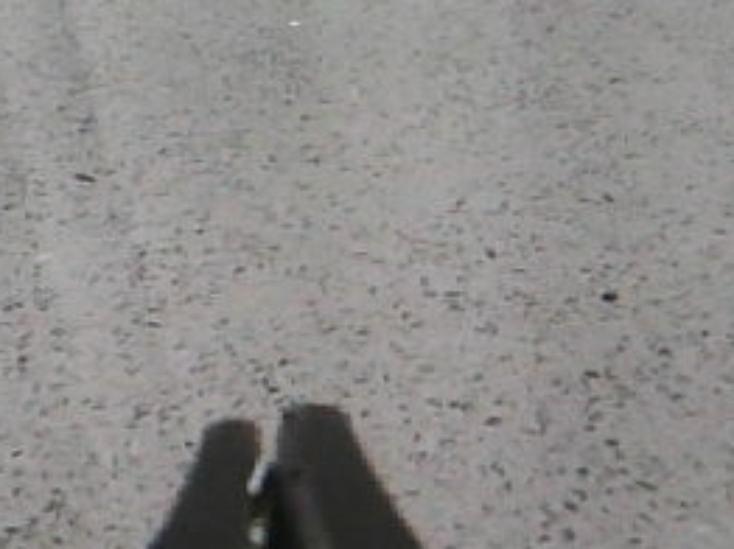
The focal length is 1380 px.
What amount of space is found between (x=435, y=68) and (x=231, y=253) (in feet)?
0.324

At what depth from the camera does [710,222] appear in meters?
0.293

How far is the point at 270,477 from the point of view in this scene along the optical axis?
101 millimetres

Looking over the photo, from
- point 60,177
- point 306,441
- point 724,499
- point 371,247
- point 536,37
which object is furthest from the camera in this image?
point 536,37

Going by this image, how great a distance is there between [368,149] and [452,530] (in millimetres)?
126

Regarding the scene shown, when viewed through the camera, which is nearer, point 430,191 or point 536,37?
point 430,191

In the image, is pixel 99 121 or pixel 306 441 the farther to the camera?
pixel 99 121

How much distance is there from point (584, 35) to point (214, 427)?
18.3cm

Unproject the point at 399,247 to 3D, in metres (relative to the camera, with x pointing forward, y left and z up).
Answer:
(0.290, -0.007, 0.006)

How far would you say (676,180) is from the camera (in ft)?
1.009

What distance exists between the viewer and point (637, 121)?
33.2cm

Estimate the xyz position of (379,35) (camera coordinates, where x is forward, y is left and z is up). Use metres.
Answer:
(0.383, -0.004, 0.067)

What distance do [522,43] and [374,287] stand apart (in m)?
0.122

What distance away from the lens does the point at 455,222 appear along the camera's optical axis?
0.975ft

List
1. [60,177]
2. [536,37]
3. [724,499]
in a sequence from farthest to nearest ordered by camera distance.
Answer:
1. [536,37]
2. [60,177]
3. [724,499]

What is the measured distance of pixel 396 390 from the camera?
0.251 meters

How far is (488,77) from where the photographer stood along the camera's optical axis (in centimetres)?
35.7

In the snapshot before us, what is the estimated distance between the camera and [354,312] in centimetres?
27.1

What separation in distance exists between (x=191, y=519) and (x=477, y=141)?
240 millimetres

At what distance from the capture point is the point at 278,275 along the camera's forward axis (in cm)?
28.3

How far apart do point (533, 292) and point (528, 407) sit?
0.035m

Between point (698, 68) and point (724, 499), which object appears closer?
point (724, 499)

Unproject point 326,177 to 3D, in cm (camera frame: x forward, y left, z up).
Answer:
(31.6, 0.9, 2.2)
